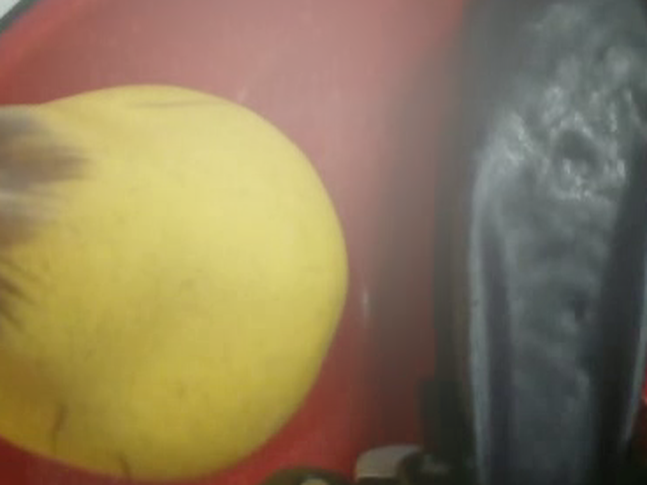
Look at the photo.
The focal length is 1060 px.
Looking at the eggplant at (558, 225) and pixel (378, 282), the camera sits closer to the eggplant at (558, 225).
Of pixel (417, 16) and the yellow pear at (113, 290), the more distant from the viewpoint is pixel (417, 16).
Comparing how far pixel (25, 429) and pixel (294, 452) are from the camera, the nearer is pixel (25, 429).
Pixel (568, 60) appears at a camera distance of 174 millimeters.
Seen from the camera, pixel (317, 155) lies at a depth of 230 millimeters.
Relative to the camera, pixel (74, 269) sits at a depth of 171 millimeters.
